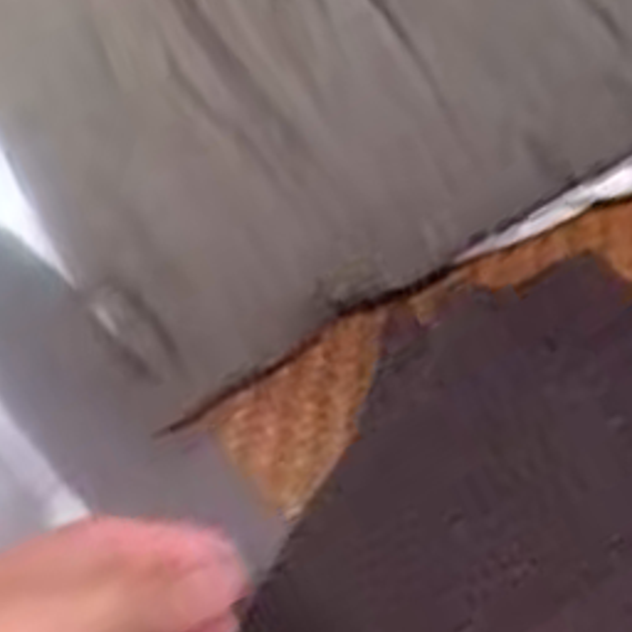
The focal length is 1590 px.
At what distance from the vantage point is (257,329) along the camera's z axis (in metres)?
0.492

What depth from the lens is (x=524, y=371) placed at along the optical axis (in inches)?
19.30

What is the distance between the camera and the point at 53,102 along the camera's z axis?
49.9 centimetres

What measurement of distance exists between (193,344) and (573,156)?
0.136 m

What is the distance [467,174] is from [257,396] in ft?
0.315

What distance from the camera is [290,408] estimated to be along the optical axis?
19.77 inches

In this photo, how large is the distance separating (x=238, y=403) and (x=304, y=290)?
43 millimetres

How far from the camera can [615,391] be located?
0.485 m

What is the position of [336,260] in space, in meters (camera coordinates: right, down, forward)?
(0.006, -0.017, 0.492)

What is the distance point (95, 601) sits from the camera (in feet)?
1.288

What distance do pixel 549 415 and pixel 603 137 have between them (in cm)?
9.8

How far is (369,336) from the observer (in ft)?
1.693

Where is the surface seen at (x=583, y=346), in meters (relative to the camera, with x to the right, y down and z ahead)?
(0.083, 0.010, 0.493)

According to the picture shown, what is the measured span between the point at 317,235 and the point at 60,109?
0.293ft

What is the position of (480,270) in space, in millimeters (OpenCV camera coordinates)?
(56, -15, 545)

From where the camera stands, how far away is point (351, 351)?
0.514 m

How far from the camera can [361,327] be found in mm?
518
